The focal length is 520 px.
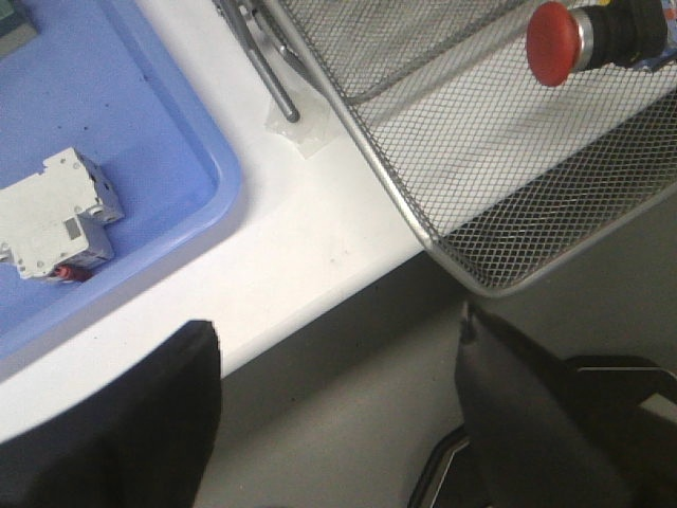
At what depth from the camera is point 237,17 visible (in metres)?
0.338

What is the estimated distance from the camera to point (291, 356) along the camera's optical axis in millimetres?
1113

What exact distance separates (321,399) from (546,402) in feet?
3.485

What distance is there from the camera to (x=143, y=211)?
0.352m

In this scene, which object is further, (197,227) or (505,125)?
(505,125)

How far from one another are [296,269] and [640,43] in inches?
8.85

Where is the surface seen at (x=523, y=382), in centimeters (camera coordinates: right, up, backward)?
(3.1, -2.5, -8.7)

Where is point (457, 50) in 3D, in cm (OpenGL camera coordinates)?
(8.4, 12.9, -37.2)

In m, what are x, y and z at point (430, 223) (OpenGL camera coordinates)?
(0.038, 0.003, -0.220)

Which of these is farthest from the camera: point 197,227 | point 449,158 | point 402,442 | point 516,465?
point 402,442

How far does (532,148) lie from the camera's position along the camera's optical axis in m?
0.350

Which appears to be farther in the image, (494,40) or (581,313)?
(581,313)

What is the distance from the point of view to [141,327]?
13.30 inches

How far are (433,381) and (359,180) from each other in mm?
817

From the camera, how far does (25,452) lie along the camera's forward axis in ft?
0.214

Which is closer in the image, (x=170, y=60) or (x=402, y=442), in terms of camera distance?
(x=170, y=60)

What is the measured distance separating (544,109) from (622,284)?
0.877 m

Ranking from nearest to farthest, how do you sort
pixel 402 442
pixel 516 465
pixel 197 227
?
pixel 516 465 < pixel 197 227 < pixel 402 442

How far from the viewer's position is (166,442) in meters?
0.086

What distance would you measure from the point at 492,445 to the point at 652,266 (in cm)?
117.2

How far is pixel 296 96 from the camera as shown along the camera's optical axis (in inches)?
14.58

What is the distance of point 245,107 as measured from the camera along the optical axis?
0.369 metres

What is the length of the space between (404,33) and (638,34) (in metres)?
0.160
